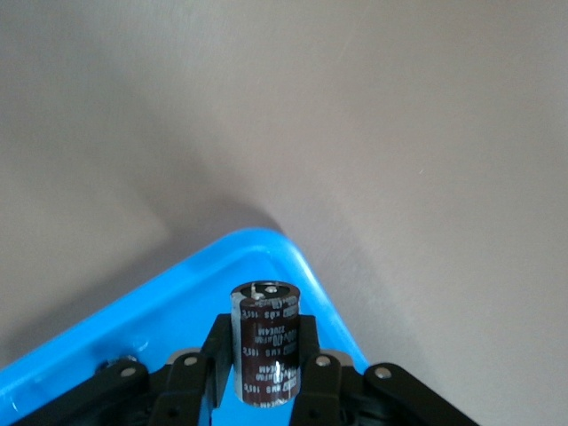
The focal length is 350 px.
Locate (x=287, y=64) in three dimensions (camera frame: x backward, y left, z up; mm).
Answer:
(-227, -1, 101)

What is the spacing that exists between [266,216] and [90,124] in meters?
0.130

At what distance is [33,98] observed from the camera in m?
0.213

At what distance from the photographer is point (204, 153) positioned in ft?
0.761

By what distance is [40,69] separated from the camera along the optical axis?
0.211 m

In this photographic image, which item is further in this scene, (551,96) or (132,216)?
(551,96)

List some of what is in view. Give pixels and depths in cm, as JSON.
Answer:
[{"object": "dark electrolytic capacitor", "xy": [263, 342], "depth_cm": 13.5}]

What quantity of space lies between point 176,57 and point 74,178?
104mm

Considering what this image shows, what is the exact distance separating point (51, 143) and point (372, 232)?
22.7 cm

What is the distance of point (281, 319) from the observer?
13.6cm

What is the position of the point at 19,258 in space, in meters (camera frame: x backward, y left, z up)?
(-0.231, 0.181, -0.028)

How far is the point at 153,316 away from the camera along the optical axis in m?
0.245

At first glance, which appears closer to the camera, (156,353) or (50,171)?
(50,171)

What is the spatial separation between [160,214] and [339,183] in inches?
5.01

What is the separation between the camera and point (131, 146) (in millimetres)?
225

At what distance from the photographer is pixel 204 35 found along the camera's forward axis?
218 millimetres

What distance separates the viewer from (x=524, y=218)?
0.889 feet

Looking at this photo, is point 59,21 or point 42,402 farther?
point 42,402
